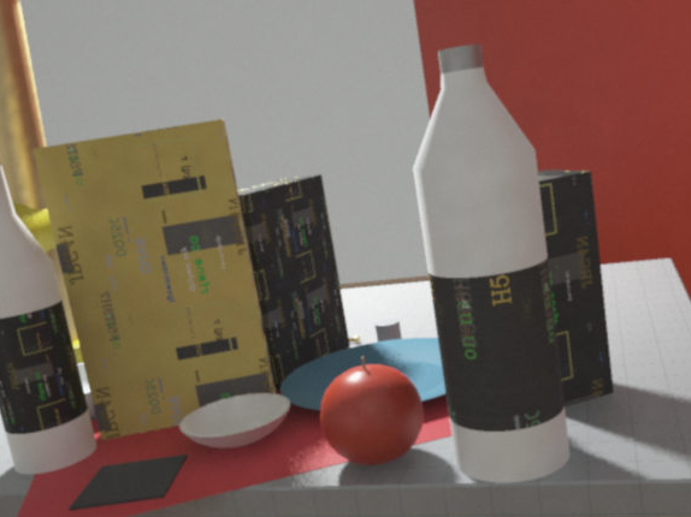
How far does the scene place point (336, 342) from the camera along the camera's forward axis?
0.96 m

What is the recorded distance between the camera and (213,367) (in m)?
0.80

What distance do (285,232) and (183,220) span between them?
5.57 inches

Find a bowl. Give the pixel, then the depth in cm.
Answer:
(235, 420), 77.9 cm

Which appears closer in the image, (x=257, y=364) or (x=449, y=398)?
(x=449, y=398)

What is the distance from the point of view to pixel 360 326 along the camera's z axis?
107.8 centimetres

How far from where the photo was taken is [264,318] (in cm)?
85.0

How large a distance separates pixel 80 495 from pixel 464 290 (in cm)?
37.1

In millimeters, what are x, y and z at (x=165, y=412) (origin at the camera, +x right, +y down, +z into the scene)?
(-181, 156, 803)

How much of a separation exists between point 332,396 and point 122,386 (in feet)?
0.89

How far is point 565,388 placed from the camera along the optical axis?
0.69m

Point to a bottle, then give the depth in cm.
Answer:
[490,280], 54.6 cm

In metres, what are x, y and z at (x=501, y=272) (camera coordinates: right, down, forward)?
(0.107, 0.010, 0.544)

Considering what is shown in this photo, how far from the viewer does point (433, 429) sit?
68.8 cm

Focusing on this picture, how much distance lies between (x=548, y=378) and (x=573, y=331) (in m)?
0.13

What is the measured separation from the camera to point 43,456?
0.74 metres

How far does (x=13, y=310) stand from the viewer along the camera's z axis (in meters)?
0.72

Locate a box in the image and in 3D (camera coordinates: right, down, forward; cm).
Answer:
(157, 273), at (-18.3, 1.5, 78.0)
